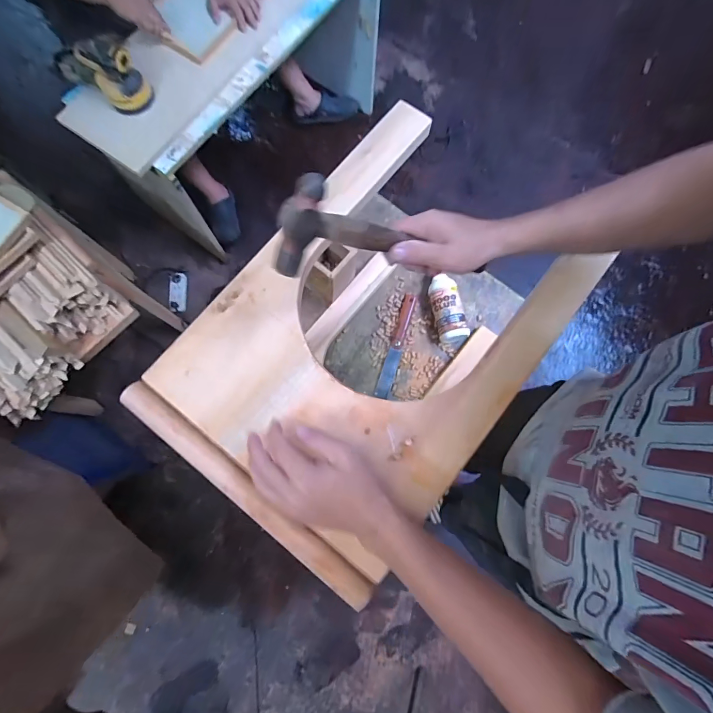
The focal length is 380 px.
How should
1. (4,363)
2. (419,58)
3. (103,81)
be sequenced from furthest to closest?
(419,58), (103,81), (4,363)

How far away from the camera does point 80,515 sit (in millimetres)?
1016

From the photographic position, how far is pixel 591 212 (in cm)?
38.9

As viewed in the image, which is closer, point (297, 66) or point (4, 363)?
point (4, 363)

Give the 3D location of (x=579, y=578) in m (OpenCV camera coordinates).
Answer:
(0.181, 0.181, 0.308)

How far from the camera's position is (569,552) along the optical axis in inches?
12.96

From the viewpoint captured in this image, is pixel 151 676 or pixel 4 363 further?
pixel 151 676

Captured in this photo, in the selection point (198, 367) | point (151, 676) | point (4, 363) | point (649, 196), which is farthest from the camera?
point (151, 676)

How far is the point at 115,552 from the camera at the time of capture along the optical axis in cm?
103.2

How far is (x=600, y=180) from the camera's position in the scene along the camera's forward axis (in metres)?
1.83

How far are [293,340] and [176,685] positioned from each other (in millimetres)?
1512

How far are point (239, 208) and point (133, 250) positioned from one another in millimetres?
470

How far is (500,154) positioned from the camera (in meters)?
1.89

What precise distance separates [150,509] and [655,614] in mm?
1455

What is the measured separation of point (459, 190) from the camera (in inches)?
73.06

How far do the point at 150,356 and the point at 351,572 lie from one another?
148.9cm

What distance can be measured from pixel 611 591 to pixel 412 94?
221.5 centimetres

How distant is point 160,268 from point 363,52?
3.934 feet

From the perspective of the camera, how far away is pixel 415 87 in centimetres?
190.9

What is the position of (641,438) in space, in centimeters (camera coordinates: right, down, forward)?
(21.8, 6.3, 29.3)

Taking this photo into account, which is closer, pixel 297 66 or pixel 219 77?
pixel 219 77

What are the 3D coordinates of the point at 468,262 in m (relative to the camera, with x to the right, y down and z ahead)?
(0.120, -0.100, 0.415)

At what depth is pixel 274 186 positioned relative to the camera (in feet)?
5.86
